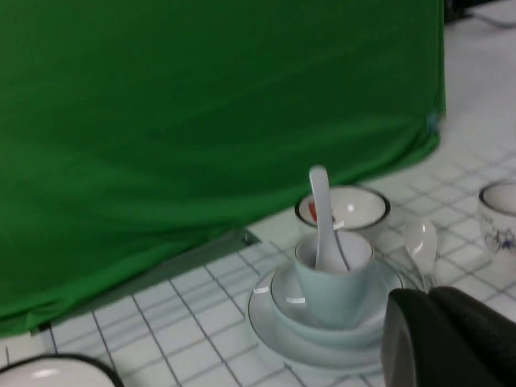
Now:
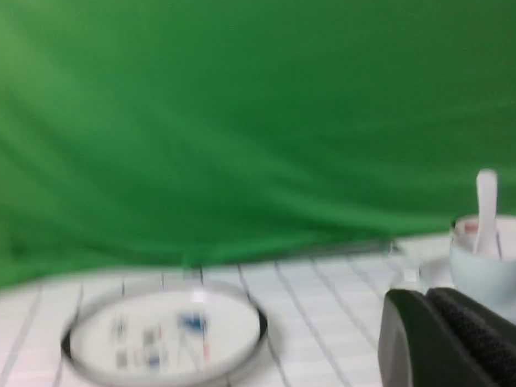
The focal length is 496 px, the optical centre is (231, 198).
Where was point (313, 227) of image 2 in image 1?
[164, 235]
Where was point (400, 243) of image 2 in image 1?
[252, 230]
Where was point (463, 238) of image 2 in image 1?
[306, 240]
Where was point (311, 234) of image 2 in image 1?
[163, 243]
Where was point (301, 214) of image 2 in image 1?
[148, 227]
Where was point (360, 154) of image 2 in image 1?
[196, 149]
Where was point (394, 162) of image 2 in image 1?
[232, 149]
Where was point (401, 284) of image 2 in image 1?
[258, 292]
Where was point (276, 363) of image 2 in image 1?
out of view
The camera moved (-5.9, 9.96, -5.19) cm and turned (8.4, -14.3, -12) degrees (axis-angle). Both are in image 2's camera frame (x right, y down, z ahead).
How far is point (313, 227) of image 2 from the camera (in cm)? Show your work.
In image 1: (164, 235)
Lens distortion: small
With the camera's turn undone = (164, 235) rotated by (-8.4, 14.3, 12) degrees = (274, 307)
Disparity in y = 307 - 227 = 80 px
Pixels from centre = 307 - 198 = 109 px
Depth = (focal length · move down - pixels from centre · move ahead) / disparity = (496 · 9.96 - 109 · (-5.19)) / 80 = (4940.16 - (-565.71)) / 80 = 5505.87 / 80 = 68.8 cm
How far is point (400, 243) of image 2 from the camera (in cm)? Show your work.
In image 1: (252, 230)
Lens distortion: small
With the camera's turn undone = (252, 230) rotated by (-8.4, 14.3, 12) degrees = (365, 324)
Disparity in y = 324 - 243 = 81 px
Pixels from centre = 324 - 198 = 126 px
Depth = (focal length · move down - pixels from centre · move ahead) / disparity = (496 · 9.96 - 126 · (-5.19)) / 81 = (4940.16 - (-653.94)) / 81 = 5594.1 / 81 = 69.1 cm
